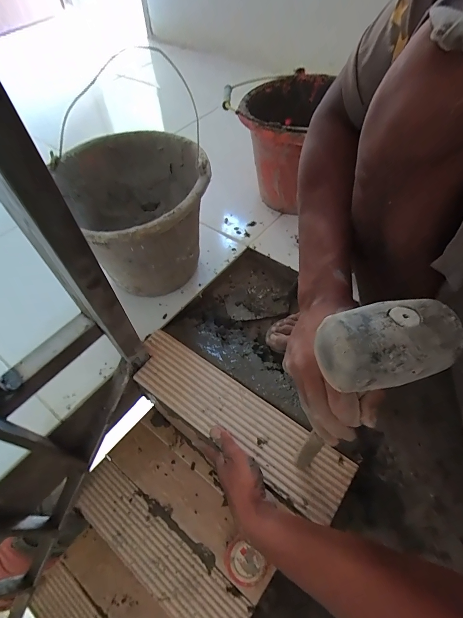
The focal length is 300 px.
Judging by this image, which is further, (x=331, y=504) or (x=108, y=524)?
(x=108, y=524)

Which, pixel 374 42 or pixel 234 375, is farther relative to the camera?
pixel 234 375

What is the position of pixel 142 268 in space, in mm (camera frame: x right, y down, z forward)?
(-150, -64, 510)

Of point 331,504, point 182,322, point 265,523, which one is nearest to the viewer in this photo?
point 265,523

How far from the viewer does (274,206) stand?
31.33 inches

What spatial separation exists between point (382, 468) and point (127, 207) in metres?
0.660

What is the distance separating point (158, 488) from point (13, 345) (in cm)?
48.6

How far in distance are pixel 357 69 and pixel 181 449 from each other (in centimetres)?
65.2

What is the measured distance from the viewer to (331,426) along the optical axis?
0.902ft

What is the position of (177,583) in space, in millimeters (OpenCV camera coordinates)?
(-97, 489, 470)

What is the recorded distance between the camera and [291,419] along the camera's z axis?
1.455 feet

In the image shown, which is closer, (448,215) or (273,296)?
(448,215)

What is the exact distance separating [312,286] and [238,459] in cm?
24.3

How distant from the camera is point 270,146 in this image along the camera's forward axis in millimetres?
624

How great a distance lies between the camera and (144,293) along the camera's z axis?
0.578 m

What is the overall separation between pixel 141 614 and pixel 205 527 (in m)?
0.323

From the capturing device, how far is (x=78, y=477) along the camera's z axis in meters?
0.560

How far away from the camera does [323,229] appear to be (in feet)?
1.121

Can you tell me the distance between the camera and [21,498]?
46.1 centimetres

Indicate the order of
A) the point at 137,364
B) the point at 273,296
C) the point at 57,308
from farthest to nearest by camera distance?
the point at 57,308 → the point at 273,296 → the point at 137,364

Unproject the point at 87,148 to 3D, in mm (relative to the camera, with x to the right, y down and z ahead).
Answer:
(-249, -272, 545)

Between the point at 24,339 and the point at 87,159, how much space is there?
0.451 metres

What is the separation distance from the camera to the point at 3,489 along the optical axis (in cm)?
41.5
